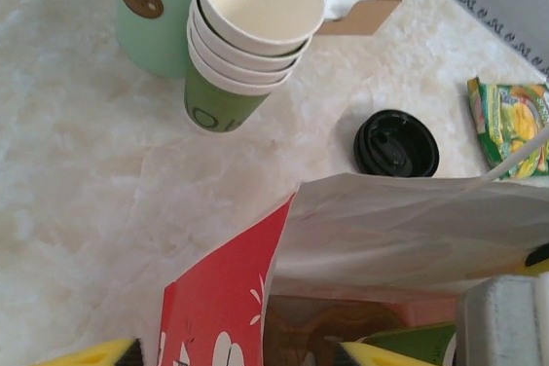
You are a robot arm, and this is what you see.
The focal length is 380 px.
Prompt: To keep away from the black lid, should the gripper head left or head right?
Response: left

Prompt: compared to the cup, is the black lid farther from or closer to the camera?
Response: farther

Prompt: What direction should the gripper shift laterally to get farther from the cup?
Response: left

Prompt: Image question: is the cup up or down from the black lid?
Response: up

